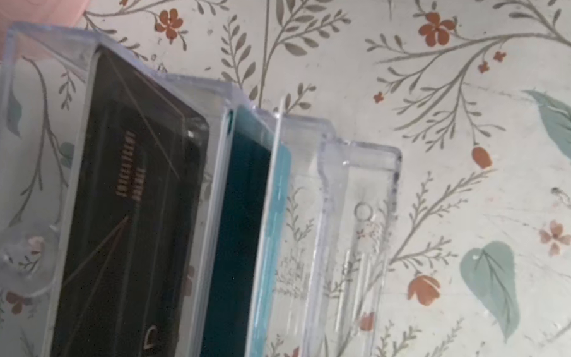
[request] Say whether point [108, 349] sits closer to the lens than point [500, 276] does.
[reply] yep
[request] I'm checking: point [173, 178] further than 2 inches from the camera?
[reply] yep
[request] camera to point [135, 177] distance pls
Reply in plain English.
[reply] 4.1 inches or so.
